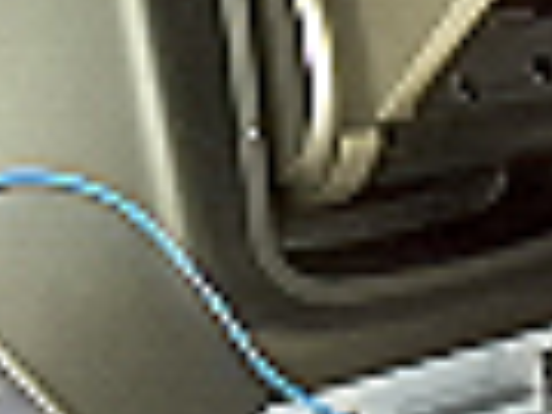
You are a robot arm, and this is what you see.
Give me the range from the camera to pixel (179, 41). Use m.
0.373 m

Where along the depth axis is pixel (345, 124), counting from the camera? Use m.
0.323 m

If I'm looking through this camera, how far away is pixel (161, 13)? Use m.
0.376 m

I want to know how far pixel (262, 13) is from the camera. Use m.
0.351 m

